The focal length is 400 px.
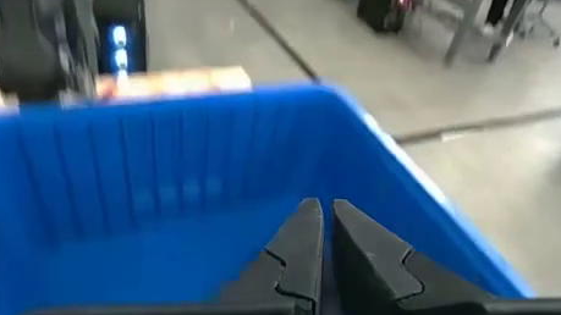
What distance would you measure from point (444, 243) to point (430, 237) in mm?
17

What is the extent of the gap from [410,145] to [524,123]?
111.0 cm

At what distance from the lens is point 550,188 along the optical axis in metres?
2.305

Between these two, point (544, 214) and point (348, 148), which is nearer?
point (348, 148)

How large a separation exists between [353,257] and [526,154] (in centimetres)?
294.2

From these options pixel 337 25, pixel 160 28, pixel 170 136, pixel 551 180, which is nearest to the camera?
pixel 170 136

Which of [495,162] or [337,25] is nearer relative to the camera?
[495,162]

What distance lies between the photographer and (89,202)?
490mm

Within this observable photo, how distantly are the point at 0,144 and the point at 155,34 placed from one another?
270.6 cm

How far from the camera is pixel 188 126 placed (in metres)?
0.484

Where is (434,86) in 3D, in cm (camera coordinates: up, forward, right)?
(55.5, 303.0, 119.5)

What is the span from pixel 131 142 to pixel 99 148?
34 mm

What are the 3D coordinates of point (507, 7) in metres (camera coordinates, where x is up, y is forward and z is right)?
(1.360, 3.485, 2.067)

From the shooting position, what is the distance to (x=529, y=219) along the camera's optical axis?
6.823 feet

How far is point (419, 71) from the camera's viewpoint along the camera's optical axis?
3171 mm

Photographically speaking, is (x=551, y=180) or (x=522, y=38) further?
(x=522, y=38)

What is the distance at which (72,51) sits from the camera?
75.79 inches

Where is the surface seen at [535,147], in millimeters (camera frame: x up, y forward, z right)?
(71, 2630, 1739)

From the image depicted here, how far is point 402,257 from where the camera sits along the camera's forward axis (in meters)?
0.071

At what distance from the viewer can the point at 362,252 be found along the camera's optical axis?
73mm

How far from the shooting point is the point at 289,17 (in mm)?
3520

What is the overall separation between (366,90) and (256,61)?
80.7 cm

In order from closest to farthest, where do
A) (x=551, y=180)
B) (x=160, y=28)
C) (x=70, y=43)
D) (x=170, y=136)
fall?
(x=170, y=136)
(x=70, y=43)
(x=551, y=180)
(x=160, y=28)
